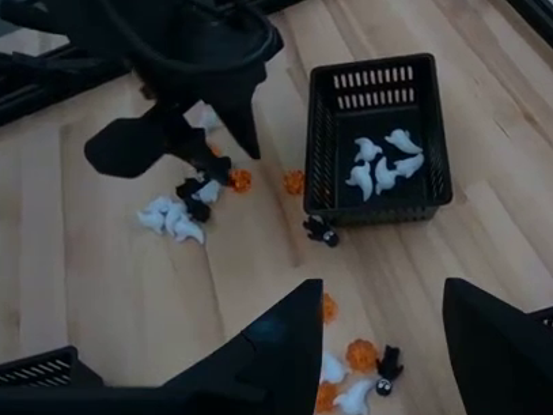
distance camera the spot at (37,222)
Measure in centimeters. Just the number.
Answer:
49.3
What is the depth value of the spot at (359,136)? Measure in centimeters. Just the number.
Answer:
41.5
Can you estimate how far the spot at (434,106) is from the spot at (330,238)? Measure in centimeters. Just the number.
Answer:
13.8
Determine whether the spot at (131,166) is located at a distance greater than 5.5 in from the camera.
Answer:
Yes.
